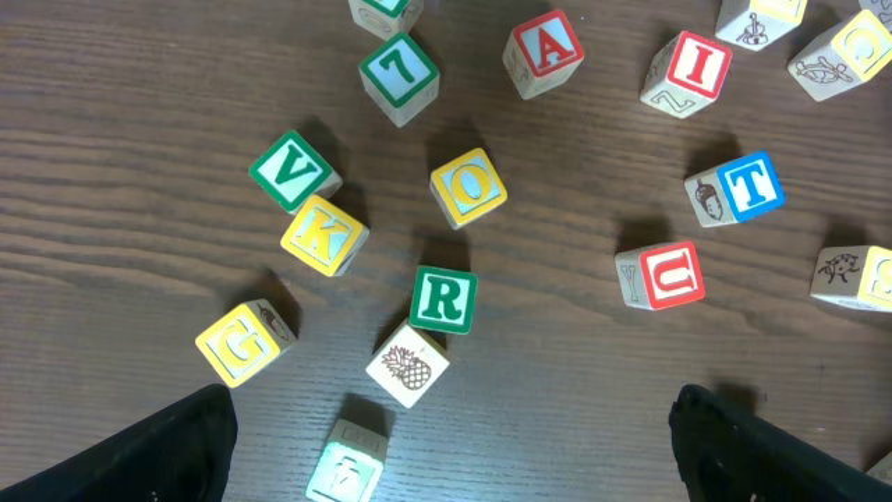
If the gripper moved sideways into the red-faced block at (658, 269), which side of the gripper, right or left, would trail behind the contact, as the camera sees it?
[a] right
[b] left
[b]

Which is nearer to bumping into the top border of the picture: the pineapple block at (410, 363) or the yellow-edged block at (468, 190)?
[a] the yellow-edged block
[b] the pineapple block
[a]

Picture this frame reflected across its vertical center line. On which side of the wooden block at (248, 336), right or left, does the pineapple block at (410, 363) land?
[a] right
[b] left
[b]

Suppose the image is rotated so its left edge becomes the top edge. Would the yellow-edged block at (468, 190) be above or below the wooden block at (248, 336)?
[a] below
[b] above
[a]

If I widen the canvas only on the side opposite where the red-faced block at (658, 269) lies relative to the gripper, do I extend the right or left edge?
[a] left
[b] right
[a]

